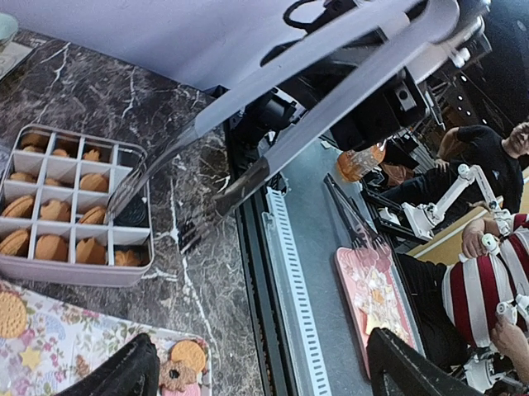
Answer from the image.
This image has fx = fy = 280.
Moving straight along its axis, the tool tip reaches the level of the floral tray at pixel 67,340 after 3.2 inches.
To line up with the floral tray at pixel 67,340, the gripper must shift left.
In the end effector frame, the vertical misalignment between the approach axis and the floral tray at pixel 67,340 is 5.3 inches down.
